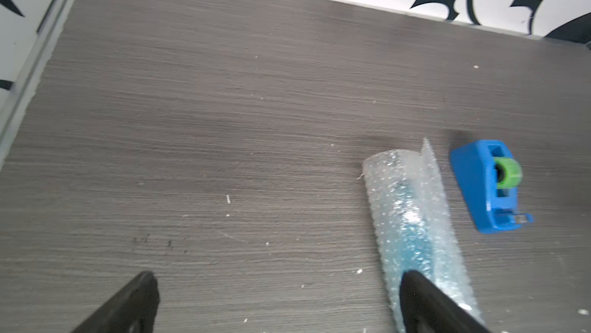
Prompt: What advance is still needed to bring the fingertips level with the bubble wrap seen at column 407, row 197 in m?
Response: 0.159 m in the pointing direction.

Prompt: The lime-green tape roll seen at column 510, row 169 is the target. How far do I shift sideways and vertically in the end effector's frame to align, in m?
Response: The gripper should go 0.314 m to the right and 0.092 m down.

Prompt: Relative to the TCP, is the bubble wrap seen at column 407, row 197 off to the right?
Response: yep

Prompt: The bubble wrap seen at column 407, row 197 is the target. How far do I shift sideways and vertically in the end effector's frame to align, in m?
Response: Aligning the claw with the bubble wrap seen at column 407, row 197 in the gripper's own frame takes 0.145 m to the right and 0.085 m down.

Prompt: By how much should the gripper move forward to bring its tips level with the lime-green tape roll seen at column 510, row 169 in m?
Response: 0.224 m along the approach axis.

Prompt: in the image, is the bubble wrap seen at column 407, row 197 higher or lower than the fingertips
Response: In the image, the bubble wrap seen at column 407, row 197 appears higher than the fingertips.

